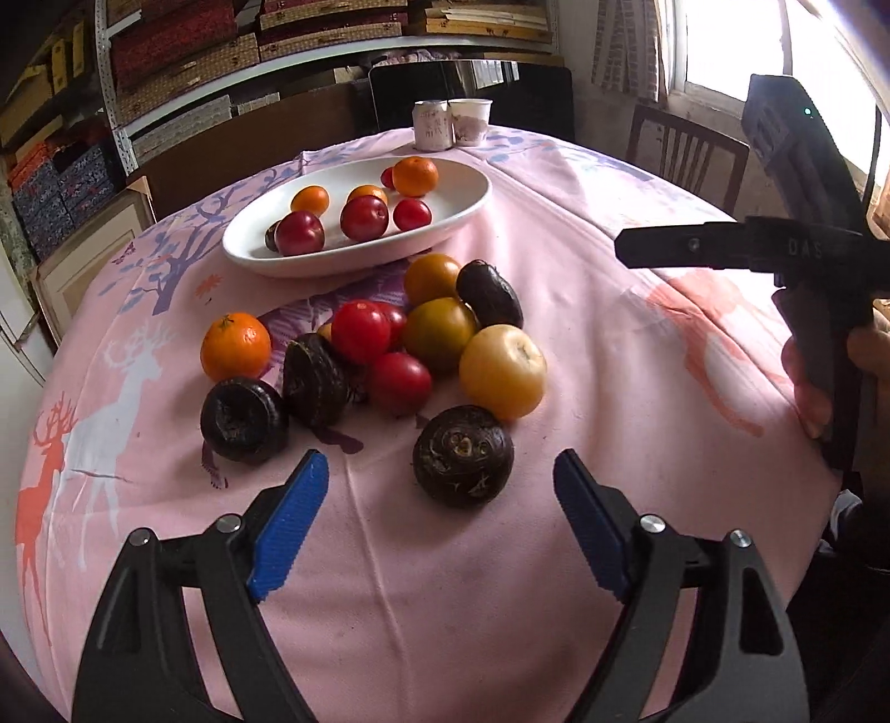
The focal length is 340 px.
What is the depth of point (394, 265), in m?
0.251
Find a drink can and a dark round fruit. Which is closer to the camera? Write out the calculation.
Drink can: at (433, 125), depth ≈ 45.5 cm
Dark round fruit: at (463, 455), depth ≈ 12.6 cm
Depths: 12.6 < 45.5
Answer: dark round fruit
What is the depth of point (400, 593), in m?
0.108
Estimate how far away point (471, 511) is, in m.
0.129
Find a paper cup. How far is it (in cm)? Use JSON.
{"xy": [470, 121], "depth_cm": 46.0}
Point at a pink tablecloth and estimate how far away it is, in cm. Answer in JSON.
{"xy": [584, 234], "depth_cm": 26.8}
